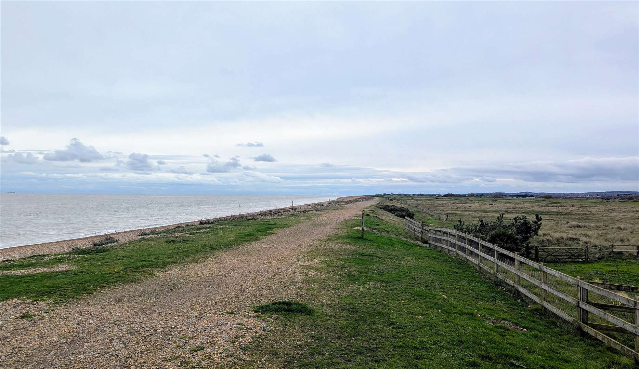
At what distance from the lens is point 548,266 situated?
18.3 m

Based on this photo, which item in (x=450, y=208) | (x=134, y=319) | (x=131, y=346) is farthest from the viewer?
(x=450, y=208)

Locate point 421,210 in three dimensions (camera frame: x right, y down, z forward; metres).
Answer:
(19.32, 4.97, 61.12)

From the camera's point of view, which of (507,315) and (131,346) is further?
(507,315)

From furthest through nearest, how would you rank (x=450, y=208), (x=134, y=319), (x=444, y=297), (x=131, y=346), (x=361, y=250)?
(x=450, y=208) > (x=361, y=250) > (x=444, y=297) > (x=134, y=319) > (x=131, y=346)

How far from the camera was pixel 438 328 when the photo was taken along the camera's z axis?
7152mm

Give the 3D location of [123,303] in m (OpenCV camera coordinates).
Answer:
(-5.21, 3.17, 8.56)

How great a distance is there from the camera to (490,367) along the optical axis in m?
5.63

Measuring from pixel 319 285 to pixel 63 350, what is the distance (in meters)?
6.35

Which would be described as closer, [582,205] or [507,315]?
[507,315]

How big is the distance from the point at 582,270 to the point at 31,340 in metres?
21.1

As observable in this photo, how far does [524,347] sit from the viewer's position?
6.42m

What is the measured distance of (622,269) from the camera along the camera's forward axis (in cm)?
1608

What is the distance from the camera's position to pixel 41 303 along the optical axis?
335 inches

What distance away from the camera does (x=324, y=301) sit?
8.66 metres

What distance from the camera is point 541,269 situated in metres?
7.92

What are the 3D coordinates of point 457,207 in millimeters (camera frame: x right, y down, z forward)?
(31786, 5331, 74312)

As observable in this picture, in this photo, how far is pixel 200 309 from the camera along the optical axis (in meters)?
8.02

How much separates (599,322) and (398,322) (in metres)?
4.68

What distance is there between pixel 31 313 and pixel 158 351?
4469 mm

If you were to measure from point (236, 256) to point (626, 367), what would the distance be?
42.7 feet

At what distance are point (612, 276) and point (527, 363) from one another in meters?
12.8

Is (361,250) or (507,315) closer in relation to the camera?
(507,315)
